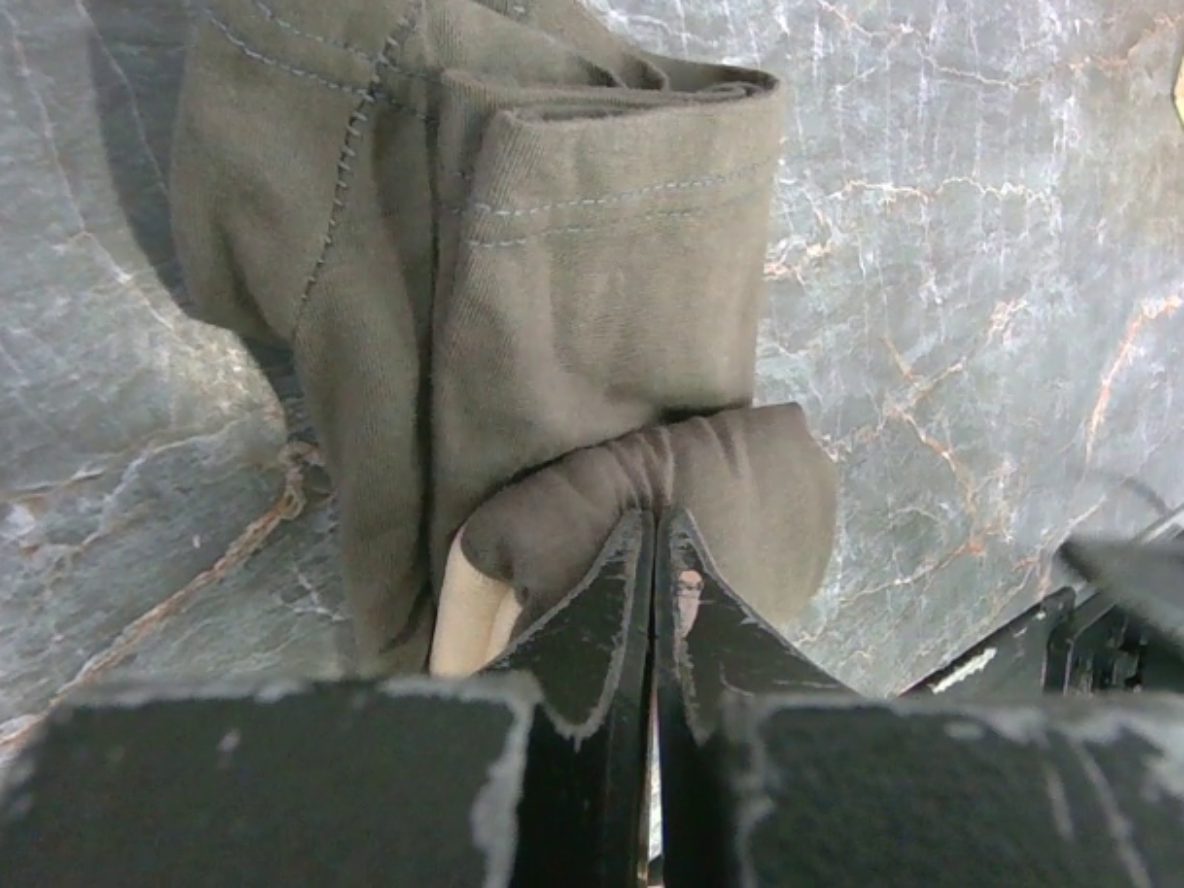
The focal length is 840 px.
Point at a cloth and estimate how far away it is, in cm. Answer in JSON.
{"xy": [471, 183], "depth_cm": 11.7}
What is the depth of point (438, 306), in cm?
12.2
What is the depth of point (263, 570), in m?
0.125
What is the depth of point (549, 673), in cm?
8.1
